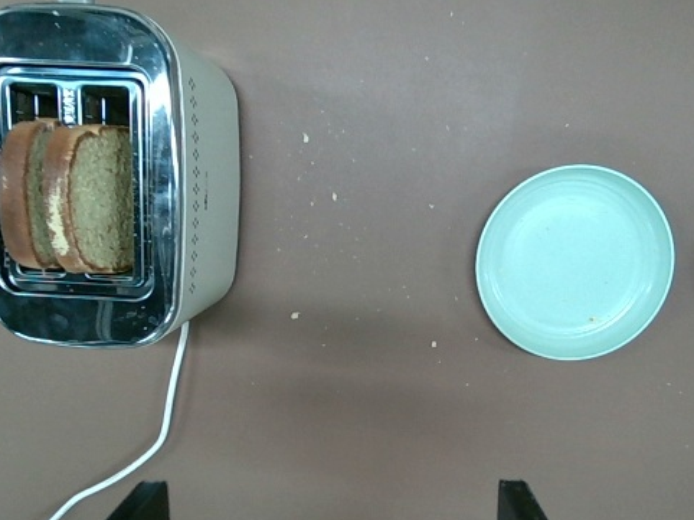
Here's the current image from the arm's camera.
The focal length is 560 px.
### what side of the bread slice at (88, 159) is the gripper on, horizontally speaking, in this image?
right

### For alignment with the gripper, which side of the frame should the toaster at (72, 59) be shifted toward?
right

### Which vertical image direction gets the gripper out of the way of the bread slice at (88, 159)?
down

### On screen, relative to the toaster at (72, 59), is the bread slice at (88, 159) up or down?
down

